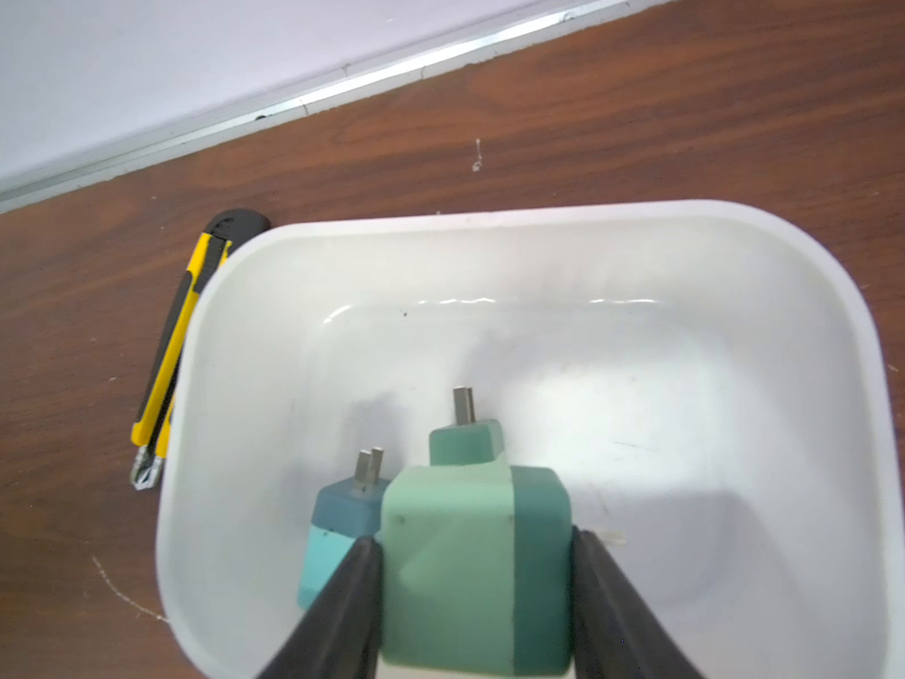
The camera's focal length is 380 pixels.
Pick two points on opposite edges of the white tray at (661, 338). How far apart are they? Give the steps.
Actual span ≈ 24.5 cm
Edges: (171, 439), (893, 439)
Span in the image = 893 − 171 = 722 px
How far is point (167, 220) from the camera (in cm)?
27.8
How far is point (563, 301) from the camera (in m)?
0.187
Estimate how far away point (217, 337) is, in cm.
17.1
